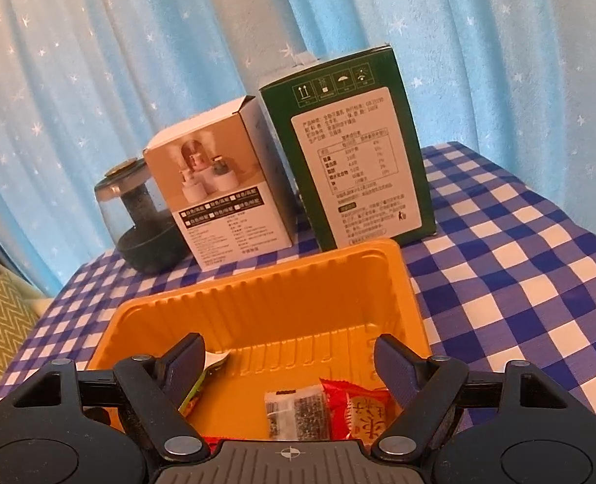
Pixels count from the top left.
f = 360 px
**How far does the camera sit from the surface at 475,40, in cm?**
54.6 cm.

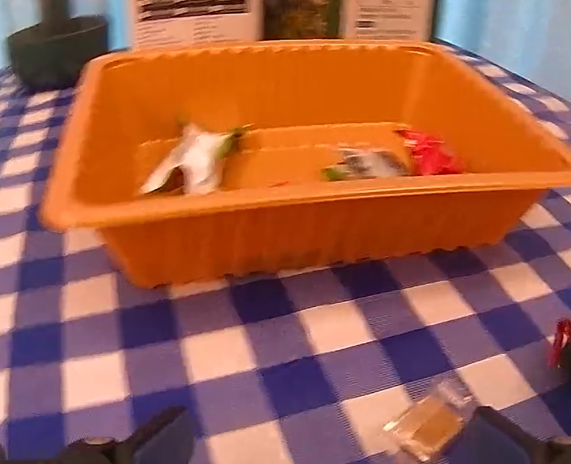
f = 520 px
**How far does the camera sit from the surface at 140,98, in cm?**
36.3 cm.

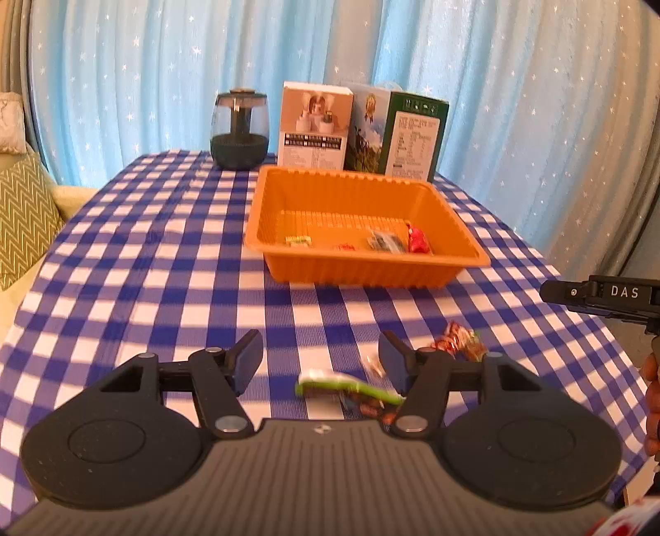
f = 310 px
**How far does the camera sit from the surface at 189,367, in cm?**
8.4 cm.

